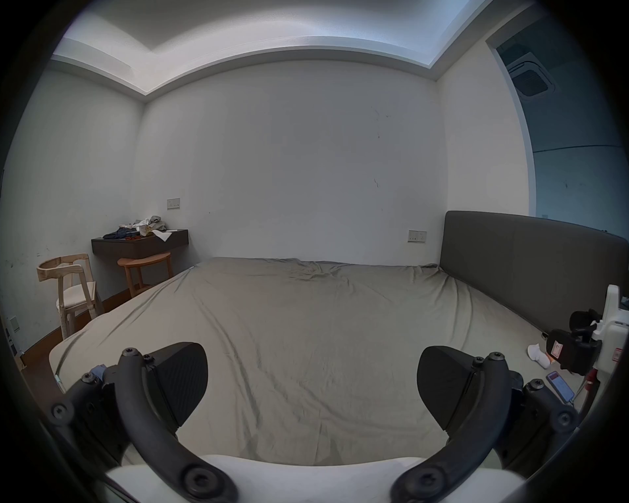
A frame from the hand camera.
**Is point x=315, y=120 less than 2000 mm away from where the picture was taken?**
Yes

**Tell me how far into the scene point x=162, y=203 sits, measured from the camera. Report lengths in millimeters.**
Around 1426 mm

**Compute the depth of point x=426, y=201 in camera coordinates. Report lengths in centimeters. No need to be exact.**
Around 135 cm

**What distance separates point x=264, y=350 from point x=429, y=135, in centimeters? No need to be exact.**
Around 189 cm

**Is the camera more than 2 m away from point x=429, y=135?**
No

